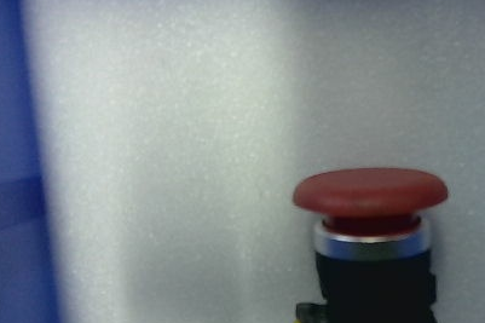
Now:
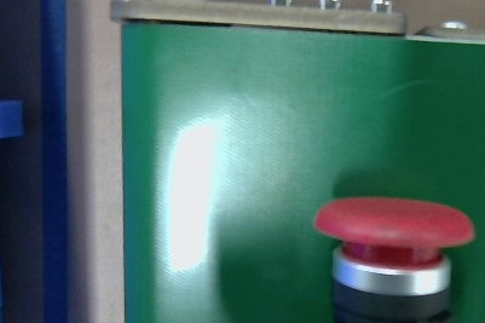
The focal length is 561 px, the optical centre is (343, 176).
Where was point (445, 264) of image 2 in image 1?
moved
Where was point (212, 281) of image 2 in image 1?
out of view
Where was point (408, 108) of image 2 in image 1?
out of view
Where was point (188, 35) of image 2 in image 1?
out of view
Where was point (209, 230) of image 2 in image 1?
out of view
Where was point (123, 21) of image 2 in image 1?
out of view
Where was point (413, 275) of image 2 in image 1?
moved
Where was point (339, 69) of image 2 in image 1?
out of view
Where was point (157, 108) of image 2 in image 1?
out of view
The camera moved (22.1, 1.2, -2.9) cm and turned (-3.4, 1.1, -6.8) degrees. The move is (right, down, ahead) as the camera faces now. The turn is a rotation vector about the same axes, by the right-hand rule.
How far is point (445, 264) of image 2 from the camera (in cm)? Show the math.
In image 1: it moved, so can't triangulate
Estimated depth ≈ 14.4 cm
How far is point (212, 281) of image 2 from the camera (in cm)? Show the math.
In image 1: out of view, so can't triangulate
Estimated depth ≈ 16.7 cm
